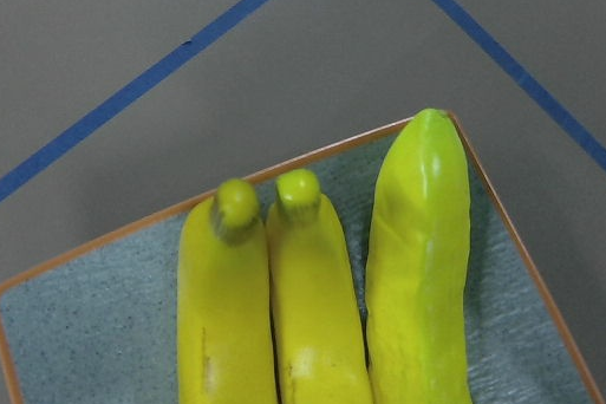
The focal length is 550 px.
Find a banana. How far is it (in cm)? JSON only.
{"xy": [325, 384], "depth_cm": 20.1}
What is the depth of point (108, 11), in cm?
31.6
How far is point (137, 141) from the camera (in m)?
0.298
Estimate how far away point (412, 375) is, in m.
0.209
